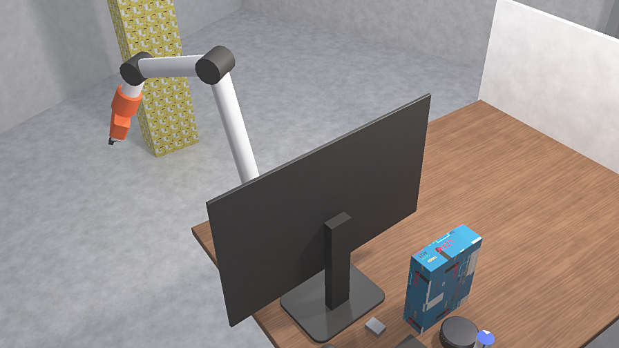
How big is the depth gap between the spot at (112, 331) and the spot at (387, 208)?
3.4ft
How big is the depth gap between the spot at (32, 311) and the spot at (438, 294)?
4.0ft
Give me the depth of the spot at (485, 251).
4.7ft
